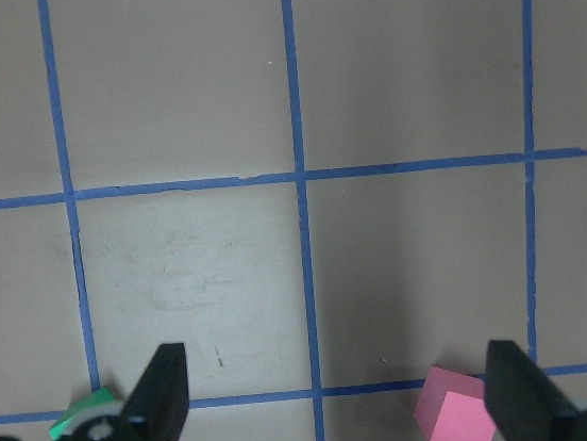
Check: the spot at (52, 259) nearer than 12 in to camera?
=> no
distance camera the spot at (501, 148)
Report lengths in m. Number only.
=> 0.511
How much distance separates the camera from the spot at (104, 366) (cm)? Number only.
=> 53.4
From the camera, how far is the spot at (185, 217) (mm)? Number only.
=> 515
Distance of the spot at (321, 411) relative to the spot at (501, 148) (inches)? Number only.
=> 13.4
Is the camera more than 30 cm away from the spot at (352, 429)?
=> yes
